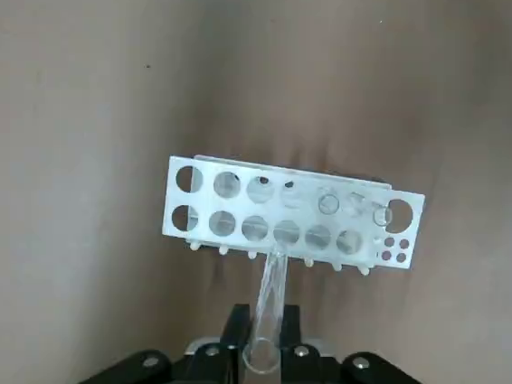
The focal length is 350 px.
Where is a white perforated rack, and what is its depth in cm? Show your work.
Location: (240, 205)
Endpoints: (167, 198), (416, 234)
Apparent span = √((416 - 167)² + (234 - 198)²) = 252 px
True span ≈ 22.0 cm
Distance = focal length × true span / apparent span = 350 × 22.0 / 252 = 30.6 cm
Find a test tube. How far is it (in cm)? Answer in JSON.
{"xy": [261, 354], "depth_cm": 12.7}
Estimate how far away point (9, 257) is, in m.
0.395
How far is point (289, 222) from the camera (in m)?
0.304
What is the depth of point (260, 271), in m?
0.410
